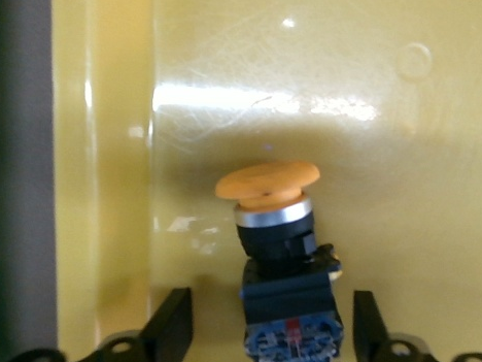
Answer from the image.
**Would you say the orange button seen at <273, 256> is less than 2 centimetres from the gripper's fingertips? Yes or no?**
No.

